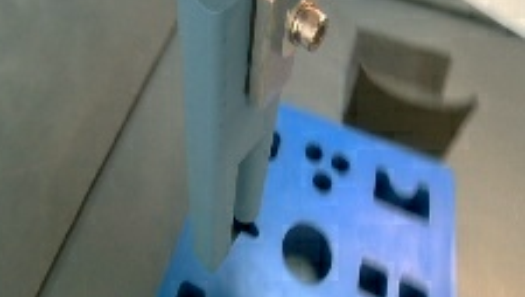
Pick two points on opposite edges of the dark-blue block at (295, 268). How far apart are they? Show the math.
True size ≈ 23.9 cm
Edges: (171, 268), (453, 268)
Size in the image = 453 - 171 = 282 px
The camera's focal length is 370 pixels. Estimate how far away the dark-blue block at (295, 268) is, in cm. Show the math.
Distance from the camera = focal length · true size / size in the image = 370 · 23.9 / 282 = 31.4 cm
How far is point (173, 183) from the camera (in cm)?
40.3
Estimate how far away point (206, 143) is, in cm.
15.1
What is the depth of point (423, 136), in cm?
41.1
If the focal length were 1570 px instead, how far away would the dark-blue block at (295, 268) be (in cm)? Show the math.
Distance from the camera = focal length · true size / size in the image = 1570 · 23.9 / 282 = 133.1 cm
